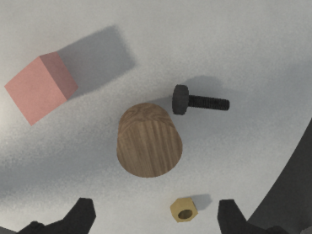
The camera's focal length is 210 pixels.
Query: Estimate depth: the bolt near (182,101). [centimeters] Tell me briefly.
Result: From where the picture was taken, the bolt near (182,101) is about 18.2 centimeters away.
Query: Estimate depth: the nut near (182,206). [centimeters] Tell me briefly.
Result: Measured from the camera, the nut near (182,206) is 25.0 centimeters away.
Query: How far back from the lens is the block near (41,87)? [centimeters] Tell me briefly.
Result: The estimated depth of the block near (41,87) from the camera is 14.7 centimeters.
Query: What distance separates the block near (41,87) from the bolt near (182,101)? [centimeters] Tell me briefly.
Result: The estimated distance from the bolt near (182,101) to the block near (41,87) is 11.9 centimeters.
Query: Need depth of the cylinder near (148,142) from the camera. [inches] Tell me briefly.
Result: The camera sees the cylinder near (148,142) at a depth of 6.8 inches.
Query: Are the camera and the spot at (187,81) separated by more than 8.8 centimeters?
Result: yep
